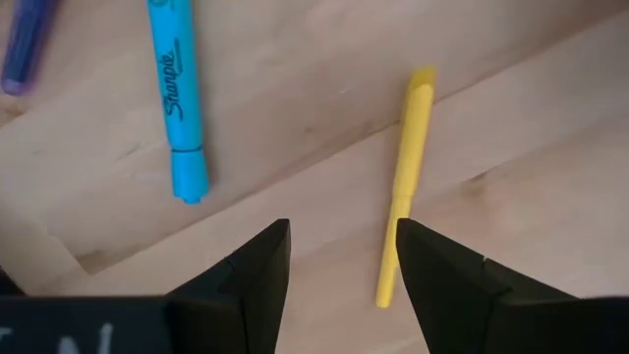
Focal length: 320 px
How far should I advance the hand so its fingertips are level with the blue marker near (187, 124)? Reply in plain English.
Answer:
The along-axis distance from the fingertips to the blue marker near (187, 124) works out to 5.1 centimetres.
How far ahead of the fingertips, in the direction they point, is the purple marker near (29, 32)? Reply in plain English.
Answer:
The forward distance from the fingertips along the tool axis to the purple marker near (29, 32) is 5.9 centimetres.
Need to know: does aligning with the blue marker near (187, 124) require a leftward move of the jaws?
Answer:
Yep.
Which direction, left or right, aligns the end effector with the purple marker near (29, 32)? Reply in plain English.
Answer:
From the hand's current position, the purple marker near (29, 32) is to the left.
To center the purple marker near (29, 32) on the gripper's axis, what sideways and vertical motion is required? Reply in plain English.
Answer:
To line the gripper up with the purple marker near (29, 32) in its own frame, it should move 14.0 centimetres to the left and 6.9 centimetres up.
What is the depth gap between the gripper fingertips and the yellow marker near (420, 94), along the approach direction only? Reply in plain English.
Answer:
The remaining forward travel before the fingers are even with the yellow marker near (420, 94) is 5.3 centimetres.
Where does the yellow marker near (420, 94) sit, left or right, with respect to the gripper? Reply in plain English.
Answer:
To grasp the yellow marker near (420, 94), the jaws have to slide right.
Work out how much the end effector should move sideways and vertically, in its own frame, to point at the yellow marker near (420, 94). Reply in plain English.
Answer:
The sideways and vertical offset from the gripper's axis to the yellow marker near (420, 94) is 3.7 centimetres to the right and 4.2 centimetres up.
